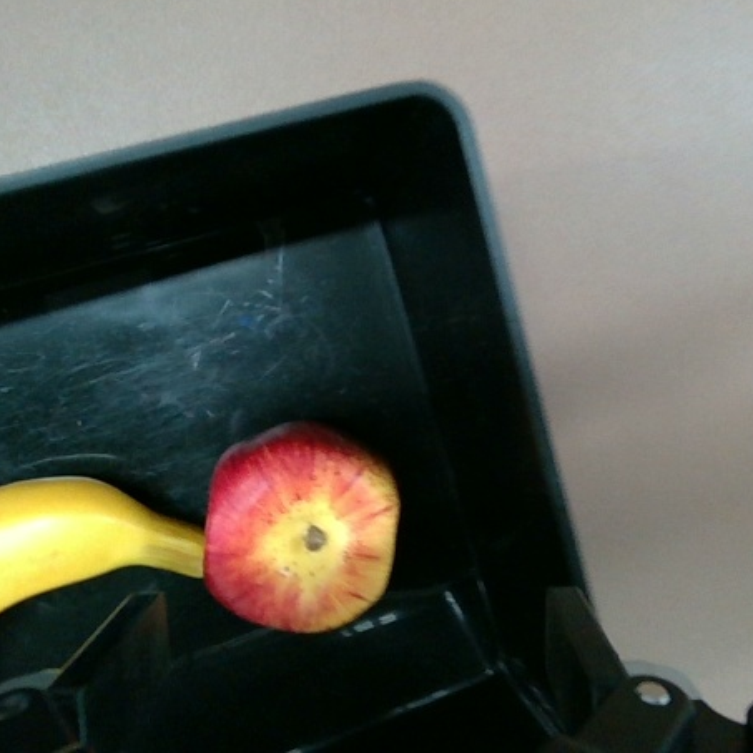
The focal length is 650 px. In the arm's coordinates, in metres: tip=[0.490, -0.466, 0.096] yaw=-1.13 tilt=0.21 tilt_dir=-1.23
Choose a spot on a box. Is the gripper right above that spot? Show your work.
Box: pixel (487, 336)
Where the gripper would land: (342, 546)
Error right in the image ≈ 0.043 m
Error up in the image ≈ 0.065 m
Image right, in the arm's axes = (cos(yaw), sin(yaw)) = (cos(-1.13), sin(-1.13)) = (0.427, -0.904)
Image up, in the arm's axes = (-sin(yaw), cos(yaw)) = (0.904, 0.427)
Move = error right × image right + error up × image up = 0.043 × (0.427, -0.904) + 0.065 × (0.904, 0.427) = (0.077, -0.011) m
Target = tip + move = (0.490, -0.466) + (0.077, -0.011) = (0.567, -0.477) m
Length of the move = √(0.077² + (-0.011)²) = 0.078 m
Lined up (within 0.02 m)? 0.078 ≥ 0.02, so no
